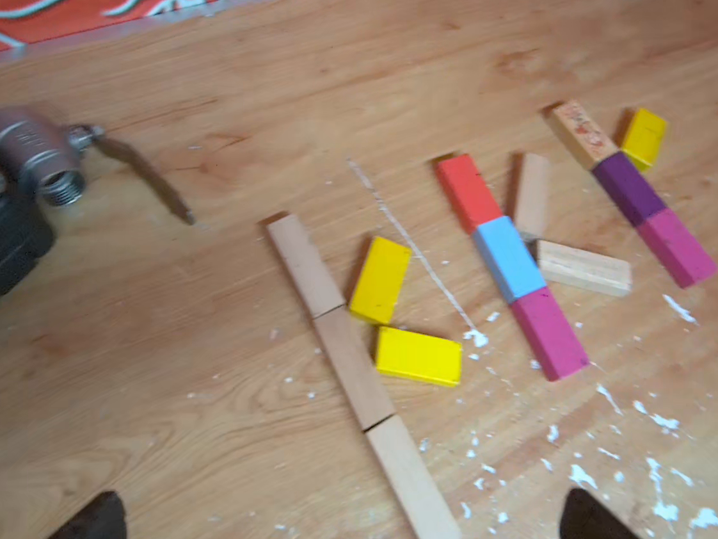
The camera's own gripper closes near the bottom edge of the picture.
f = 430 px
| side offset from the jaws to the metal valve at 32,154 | Left by 8.0 in. |
